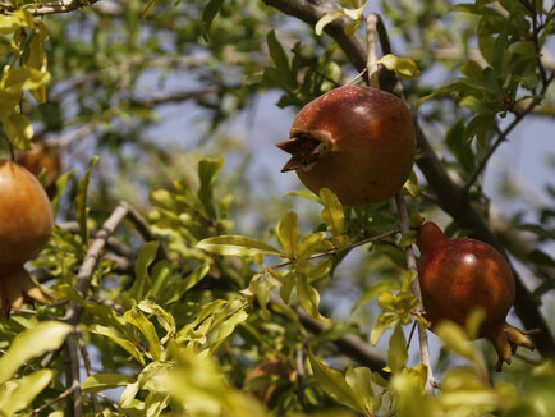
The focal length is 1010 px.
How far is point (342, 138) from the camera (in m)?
0.578
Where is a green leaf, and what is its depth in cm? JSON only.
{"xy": [237, 246], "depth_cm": 58.8}
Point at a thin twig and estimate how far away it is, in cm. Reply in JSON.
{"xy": [400, 202], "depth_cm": 60.3}
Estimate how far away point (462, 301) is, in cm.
55.5
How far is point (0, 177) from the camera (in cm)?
55.9
